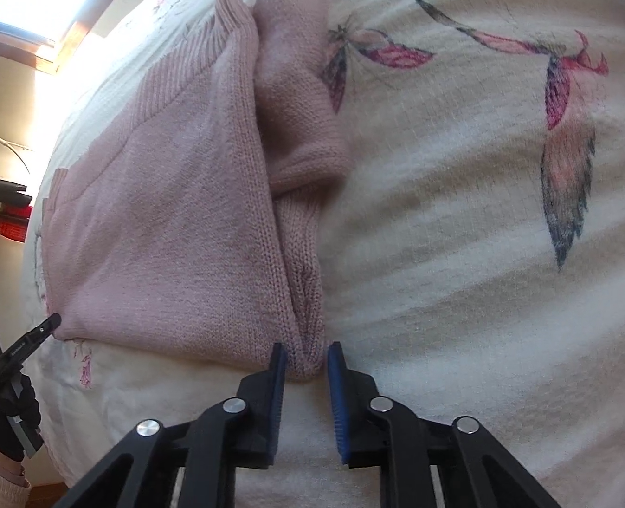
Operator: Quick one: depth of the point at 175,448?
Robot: 58 mm
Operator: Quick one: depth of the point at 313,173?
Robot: 118 mm
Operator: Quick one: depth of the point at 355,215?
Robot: 119 mm
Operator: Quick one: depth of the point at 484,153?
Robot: 92 mm
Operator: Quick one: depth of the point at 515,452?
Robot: 69 mm
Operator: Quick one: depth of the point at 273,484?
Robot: 115 mm
